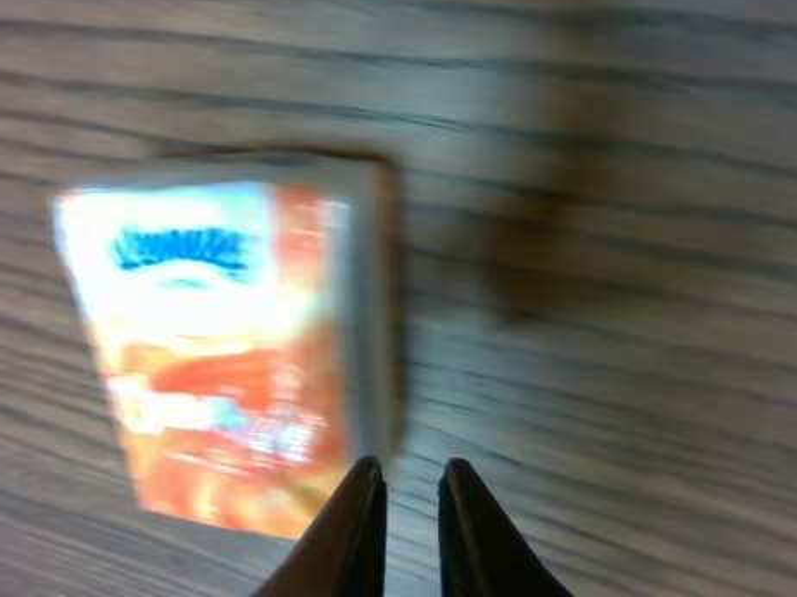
L/R offset to the snack packet near (219, 249) (mm): left: 31
the snack packet near (219, 249) above/below tool axis (wrist cam) (mm): up: 38
TCP to the snack packet near (219, 249) along tool axis (mm): 15
